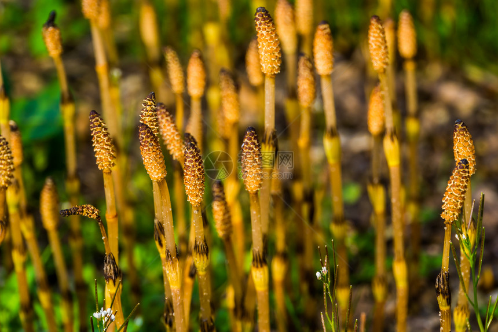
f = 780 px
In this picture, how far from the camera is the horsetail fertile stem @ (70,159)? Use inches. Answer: 15.8 in
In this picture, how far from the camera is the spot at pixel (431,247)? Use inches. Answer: 19.3 in
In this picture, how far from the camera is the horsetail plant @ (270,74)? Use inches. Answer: 12.9 in
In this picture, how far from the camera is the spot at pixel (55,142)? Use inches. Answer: 21.2 in
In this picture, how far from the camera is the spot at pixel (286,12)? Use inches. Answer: 15.0 in
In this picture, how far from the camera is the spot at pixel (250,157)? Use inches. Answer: 12.0 in
